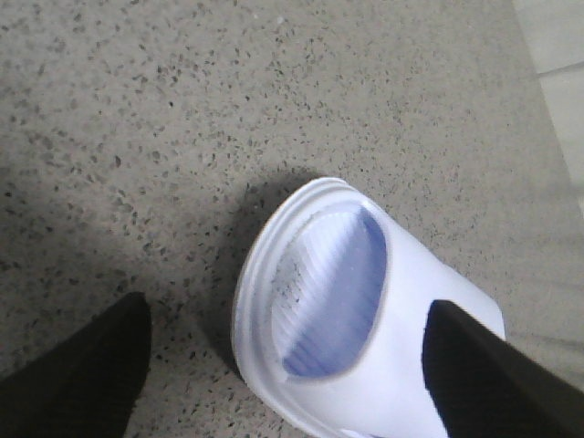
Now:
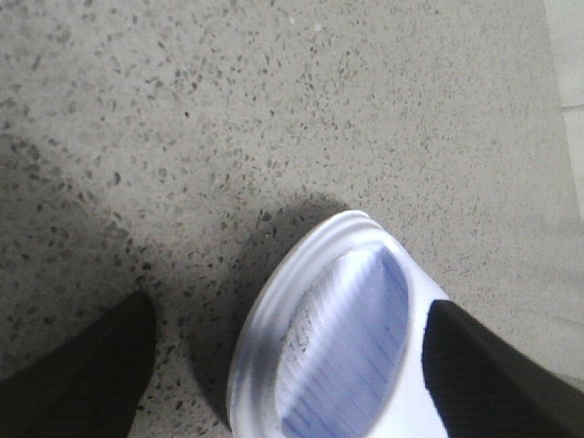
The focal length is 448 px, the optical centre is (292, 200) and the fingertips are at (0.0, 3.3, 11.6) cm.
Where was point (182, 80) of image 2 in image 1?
[163, 75]
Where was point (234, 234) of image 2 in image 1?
[225, 205]
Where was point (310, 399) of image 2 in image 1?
[307, 343]
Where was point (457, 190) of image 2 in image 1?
[436, 158]
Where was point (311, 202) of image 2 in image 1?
[293, 175]
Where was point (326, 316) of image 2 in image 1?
[315, 271]
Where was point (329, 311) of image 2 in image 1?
[318, 267]
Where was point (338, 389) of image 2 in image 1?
[331, 333]
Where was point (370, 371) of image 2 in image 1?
[359, 318]
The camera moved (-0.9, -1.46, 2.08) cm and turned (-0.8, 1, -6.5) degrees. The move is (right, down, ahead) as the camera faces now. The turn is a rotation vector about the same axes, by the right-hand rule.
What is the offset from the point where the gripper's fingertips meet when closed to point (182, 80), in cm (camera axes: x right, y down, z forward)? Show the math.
Match in image 1: (163, 75)
Lens distortion: small
Without the rotation = (163, 75) rotated by (0.8, -1, 6.5) degrees = (169, 53)
Shift in y = 53 - 80 = -27 px
Pixels from centre = 53 - 200 = -147 px
Depth = (focal length * move down - pixels from centre * move ahead) / shift = (448 * (-1.46) - (-147) * 2.08) / (-27) = (-654.08 - (-305.76)) / (-27) = -348.32 / (-27) = 12.9 cm
Right of the camera = (x - centre x) * depth / focal length = (182 - 292) * 12.9 / 448 = -3.2 cm
Down from the camera = (y - centre y) * depth / focal length = (80 - 200) * 12.9 / 448 = -3.5 cm
From the fingertips = (right, down, depth) - fingertips = (-3.2, -3.5, 12.9) - (0.0, 3.3, 11.6) = (-3.2, -6.8, 1.3) cm
Between the fingers? no
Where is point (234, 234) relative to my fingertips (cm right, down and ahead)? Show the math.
Match in image 1: (225, 205)
Lens distortion: small
Without the rotation = (225, 205) rotated by (0.8, -1, 6.5) degrees = (217, 191)
Shift in y = 191 - 234 = -43 px
Pixels from centre = 191 - 200 = -9 px
Depth = (focal length * move down - pixels from centre * move ahead) / shift = (448 * (-1.46) - (-9) * 2.08) / (-43) = (-654.08 - (-18.72)) / (-43) = -635.36 / (-43) = 14.8 cm
Right of the camera = (x - centre x) * depth / focal length = (234 - 292) * 14.8 / 448 = -1.9 cm
Down from the camera = (y - centre y) * depth / focal length = (234 - 200) * 14.8 / 448 = 1.1 cm
From the fingertips = (right, down, depth) - fingertips = (-1.9, 1.1, 14.8) - (0.0, 3.3, 11.6) = (-1.9, -2.2, 3.2) cm
Between the fingers? no
